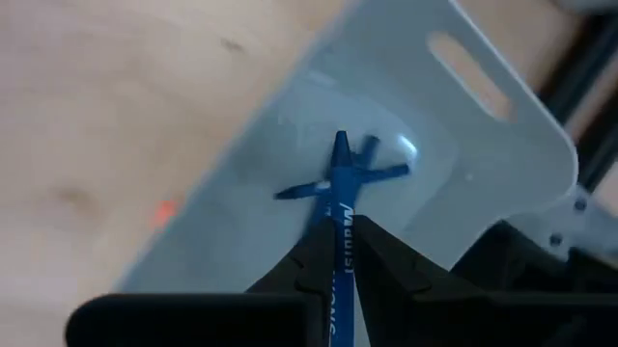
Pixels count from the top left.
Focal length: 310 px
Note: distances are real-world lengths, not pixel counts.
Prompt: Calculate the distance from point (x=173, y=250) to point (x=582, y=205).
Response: 12.0 inches

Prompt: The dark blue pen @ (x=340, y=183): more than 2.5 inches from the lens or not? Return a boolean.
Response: True

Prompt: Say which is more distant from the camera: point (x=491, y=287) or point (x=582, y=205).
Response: Point (x=582, y=205)

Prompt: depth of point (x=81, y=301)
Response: 7.6 inches

